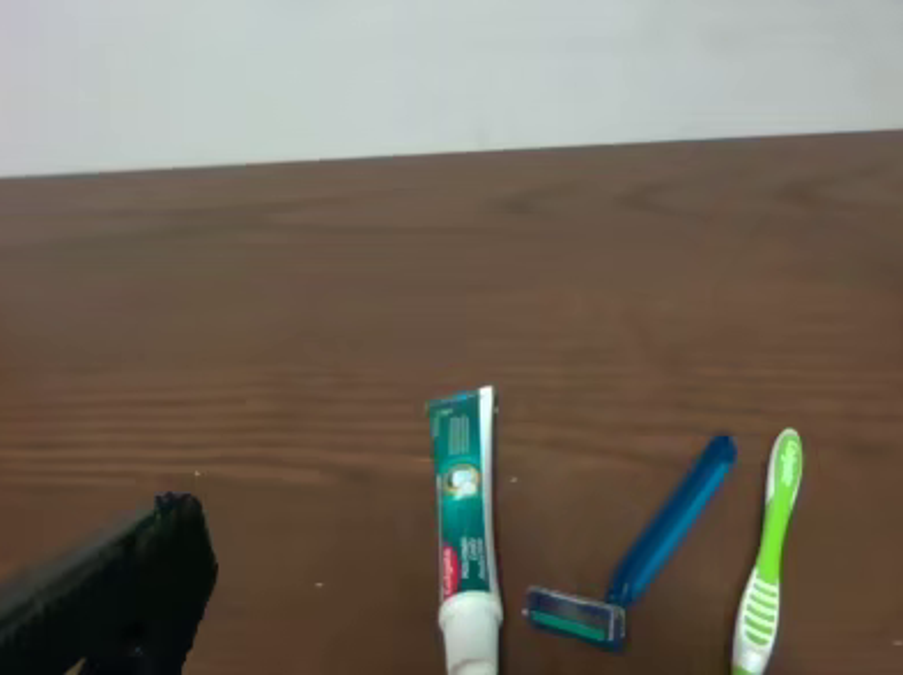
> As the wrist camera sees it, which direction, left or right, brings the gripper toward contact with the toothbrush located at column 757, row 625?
Right.
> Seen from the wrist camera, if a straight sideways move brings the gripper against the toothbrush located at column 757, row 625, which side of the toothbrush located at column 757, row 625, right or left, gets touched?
Left.
